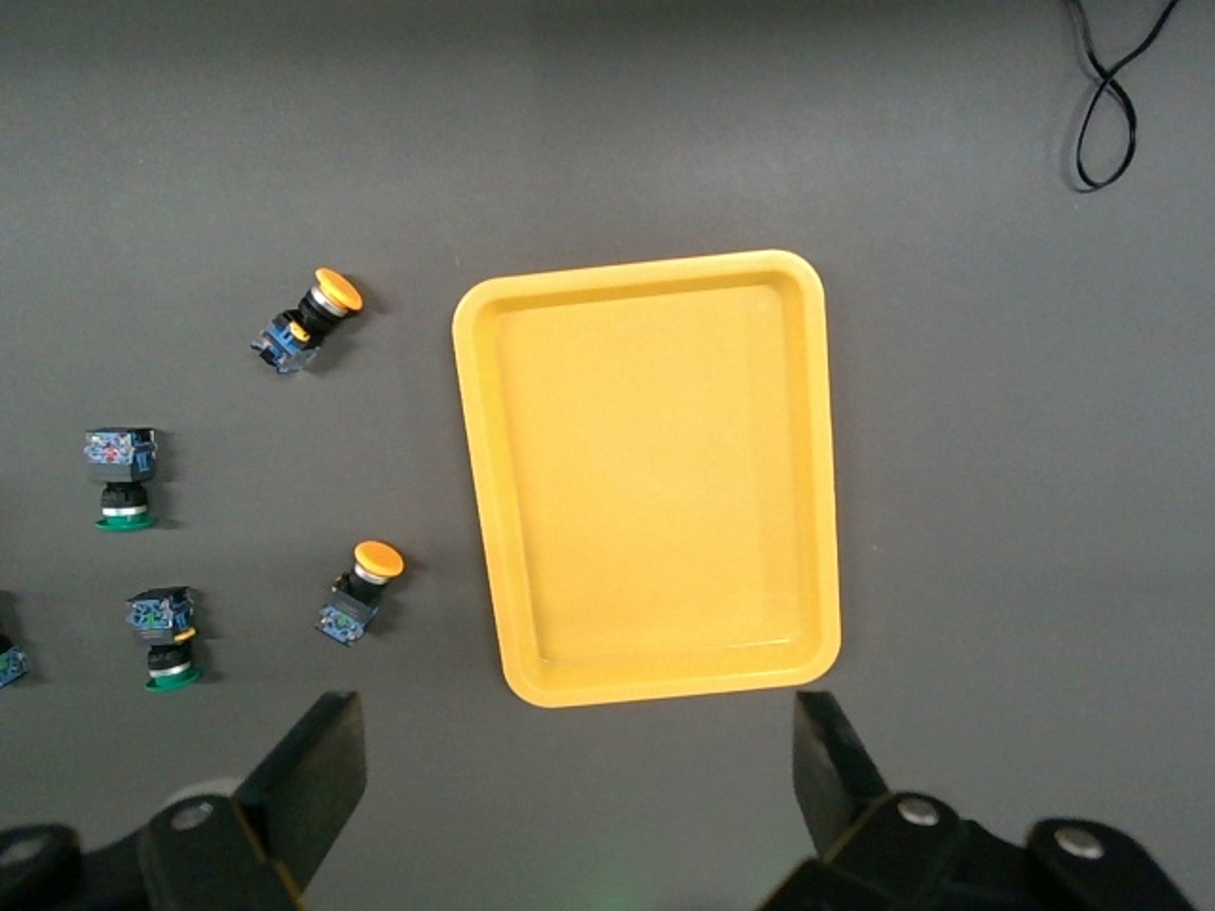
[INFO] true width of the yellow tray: 26.3 cm
